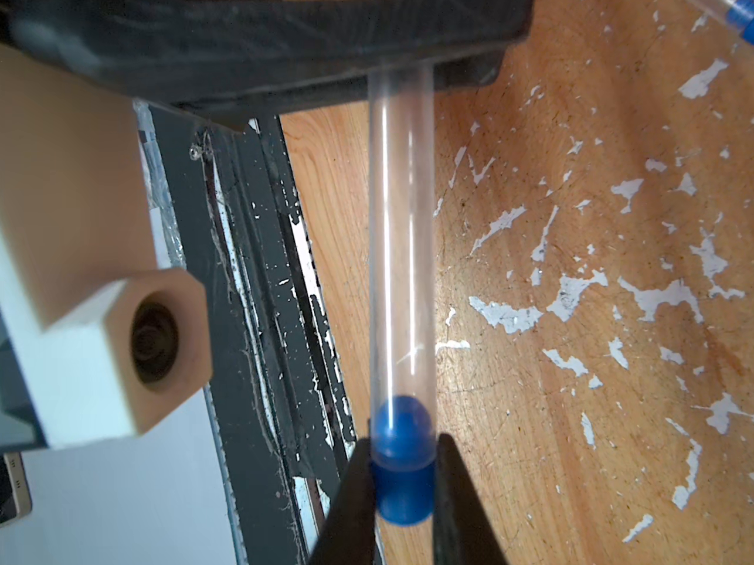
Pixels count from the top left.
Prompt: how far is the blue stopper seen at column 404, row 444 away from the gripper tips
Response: 0.6 inches.

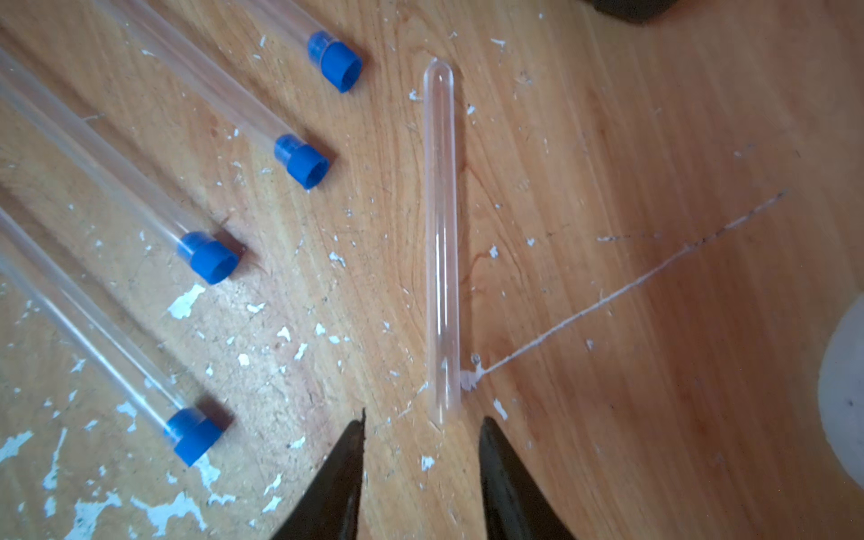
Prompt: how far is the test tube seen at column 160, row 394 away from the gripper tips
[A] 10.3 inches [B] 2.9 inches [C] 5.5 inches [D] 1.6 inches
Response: C

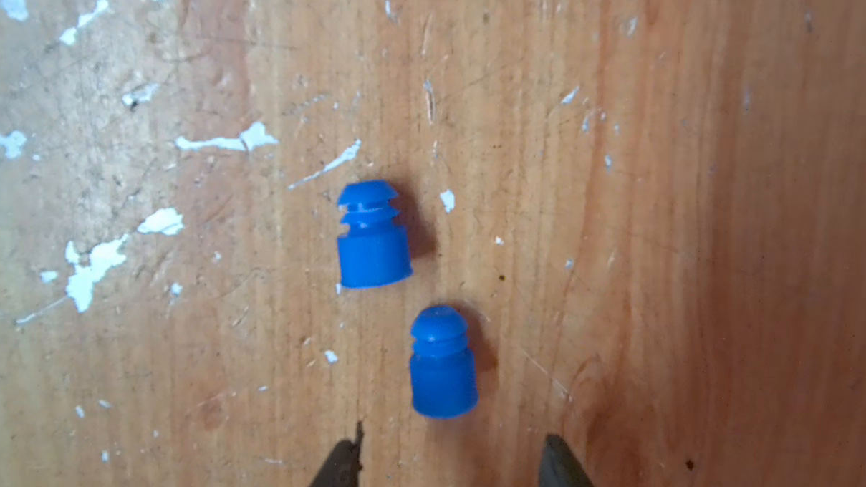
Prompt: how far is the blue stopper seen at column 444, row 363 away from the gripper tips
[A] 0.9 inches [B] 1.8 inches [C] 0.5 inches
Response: A

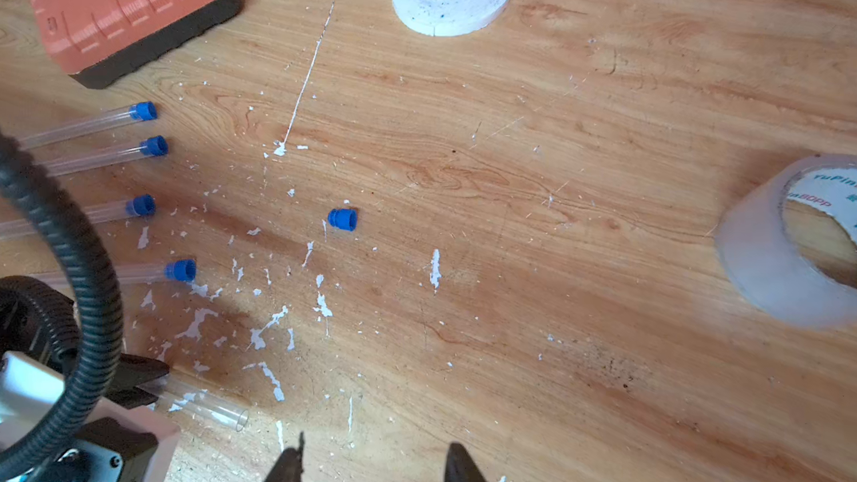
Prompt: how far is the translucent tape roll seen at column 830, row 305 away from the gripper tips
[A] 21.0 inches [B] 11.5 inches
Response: B

